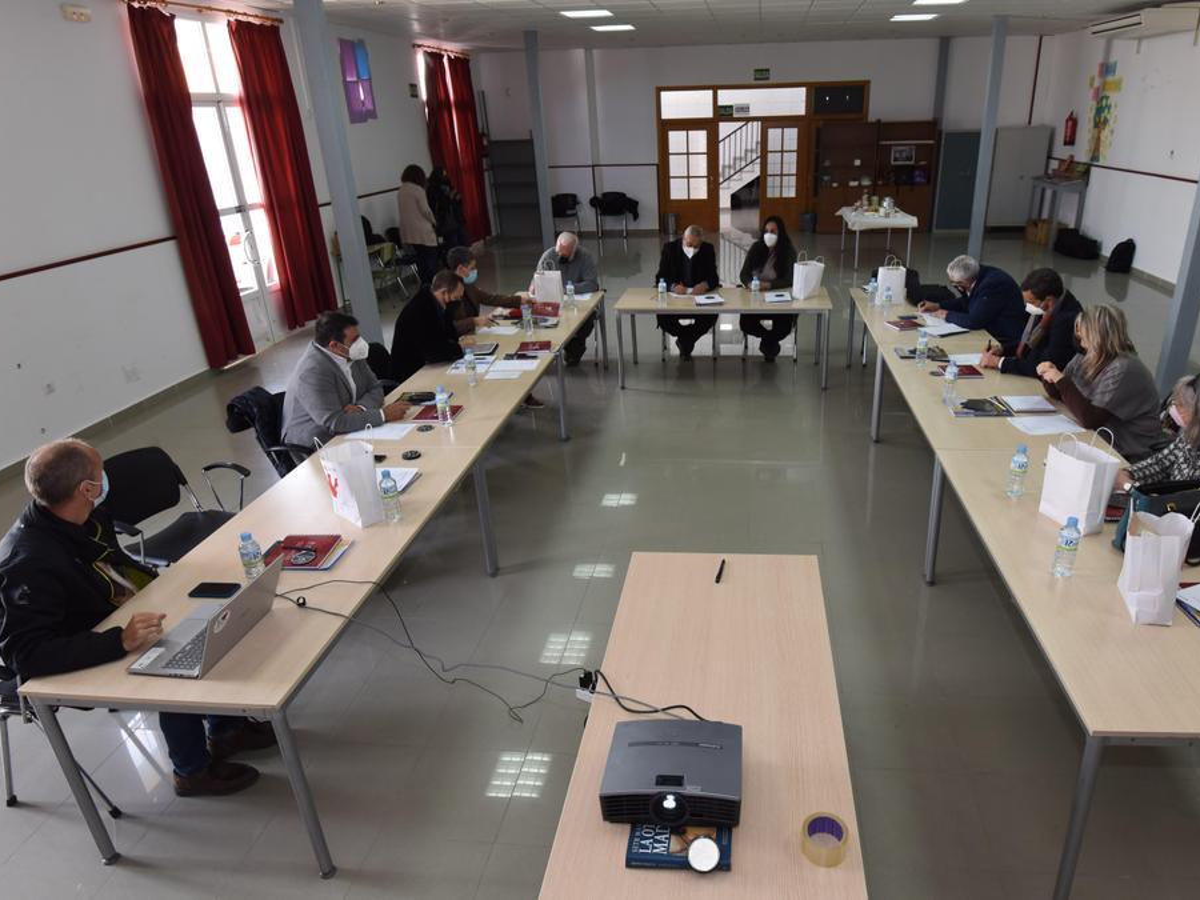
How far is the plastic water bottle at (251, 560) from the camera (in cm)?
272.7
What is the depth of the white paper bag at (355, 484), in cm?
299.4
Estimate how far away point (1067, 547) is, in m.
2.596
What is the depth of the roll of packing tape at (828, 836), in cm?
170.0
